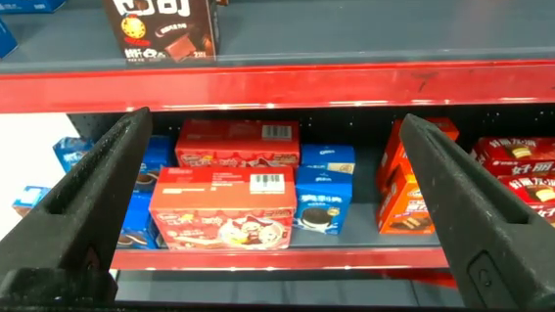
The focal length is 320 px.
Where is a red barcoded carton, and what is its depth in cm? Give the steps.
Pixel: (221, 209)
Edges: (150, 207), (295, 207)
Size in pixels = 295 - 150 = 145 px
True size ~ 22.6 cm
Distance = focal length * true size / size in pixels = 320 * 22.6 / 145 = 49.9 cm
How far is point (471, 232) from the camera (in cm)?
8.6
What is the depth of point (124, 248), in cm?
59.5
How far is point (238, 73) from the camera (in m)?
0.29
